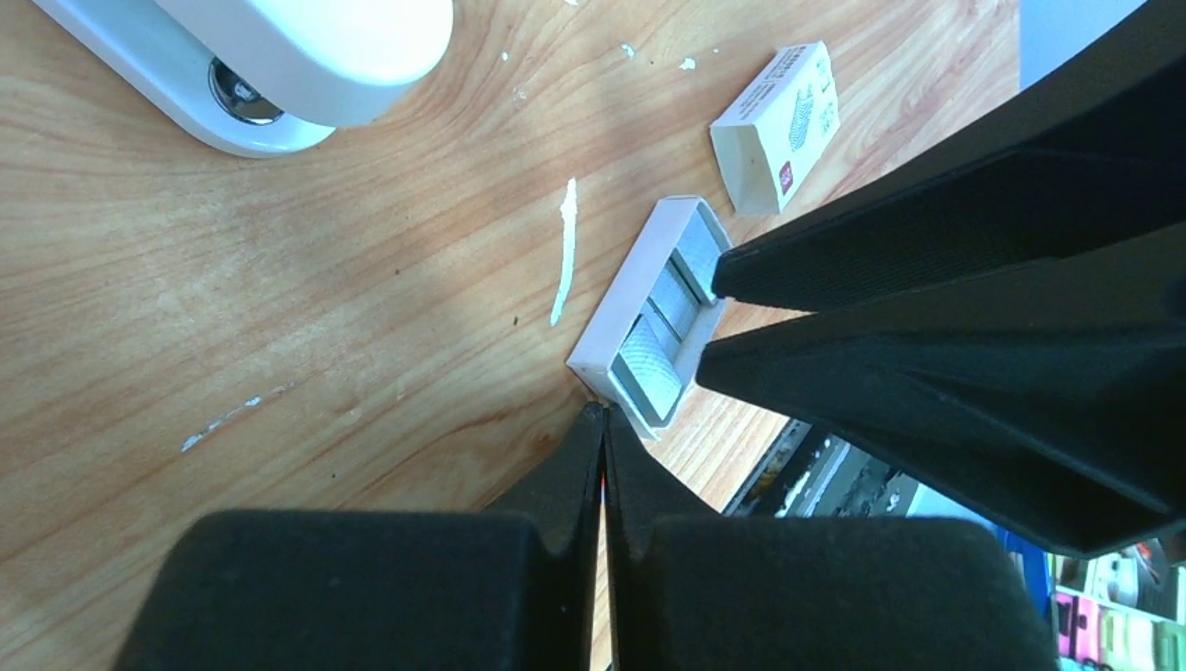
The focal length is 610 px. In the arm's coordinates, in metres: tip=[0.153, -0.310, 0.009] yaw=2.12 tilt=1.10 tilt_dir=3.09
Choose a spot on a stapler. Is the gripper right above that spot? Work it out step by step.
Stapler: pixel (260, 70)
Where the gripper would land: (588, 414)
Offset right in the picture ≈ -0.086 m
Offset up in the picture ≈ 0.051 m
Picture right, in the arm's axes = (cos(yaw), sin(yaw)) = (cos(2.12), sin(2.12)) = (-0.522, 0.853)
Picture up, in the arm's axes = (-sin(yaw), cos(yaw)) = (-0.853, -0.522)
Move = offset right × picture right + offset up × picture up = -0.086 × (-0.522, 0.853) + 0.051 × (-0.853, -0.522) = (0.001, -0.100) m
New position = tip + move = (0.153, -0.310) + (0.001, -0.100) = (0.154, -0.410) m
Distance to move = √(0.001² + (-0.100)²) = 0.100 m
Lined up (within 0.02 m)? 0.100 ≥ 0.02, so no
